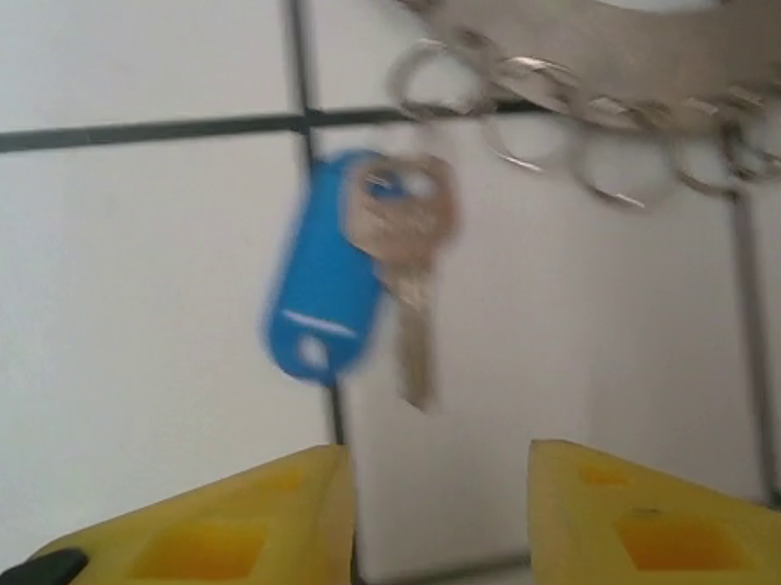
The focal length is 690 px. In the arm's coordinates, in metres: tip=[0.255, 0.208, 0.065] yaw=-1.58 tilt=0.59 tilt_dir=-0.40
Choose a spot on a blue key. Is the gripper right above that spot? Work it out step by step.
Blue key: pixel (326, 263)
Where the gripper would land: (378, 410)
Offset right in the picture ≈ -0.010 m
Offset up in the picture ≈ 0.031 m
Picture right, in the arm's axes = (cos(yaw), sin(yaw)) = (cos(-1.58), sin(-1.58)) = (-0.009, -1.000)
Picture up, in the arm's axes = (-sin(yaw), cos(yaw)) = (1.000, -0.009)
Move = offset right * picture right + offset up * picture up = -0.010 * (-0.009, -1.000) + 0.031 * (1.000, -0.009) = (0.031, 0.010) m
Goal = tip + move = (0.255, 0.208) + (0.031, 0.010) = (0.286, 0.218) m
Distance to move = sqrt(0.031^2 + 0.010^2) = 0.033 m
Lined up (within 0.02 m)? 0.033 >= 0.02, so no
